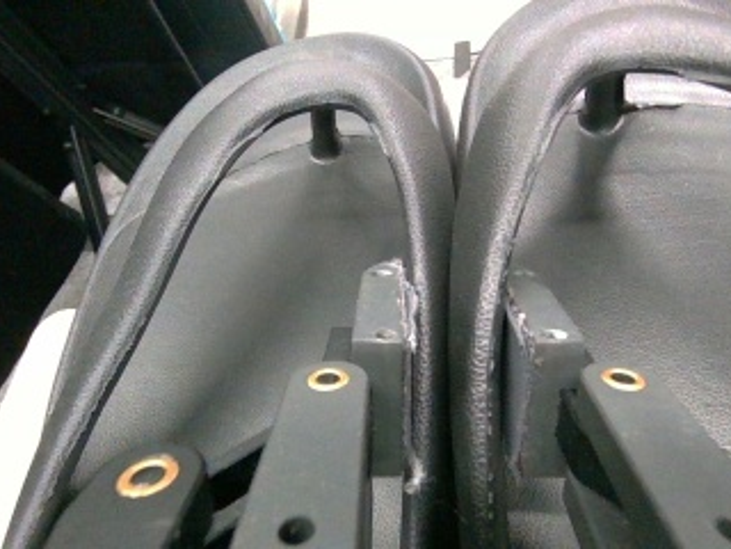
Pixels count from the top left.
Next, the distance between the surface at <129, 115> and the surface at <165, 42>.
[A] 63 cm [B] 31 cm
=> B
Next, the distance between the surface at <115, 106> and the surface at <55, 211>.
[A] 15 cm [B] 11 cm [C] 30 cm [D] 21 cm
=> C
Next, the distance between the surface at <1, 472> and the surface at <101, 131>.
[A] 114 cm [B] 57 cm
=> A
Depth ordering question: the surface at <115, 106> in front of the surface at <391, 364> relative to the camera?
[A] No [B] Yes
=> A
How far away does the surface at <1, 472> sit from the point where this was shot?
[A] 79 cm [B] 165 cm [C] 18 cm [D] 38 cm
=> D
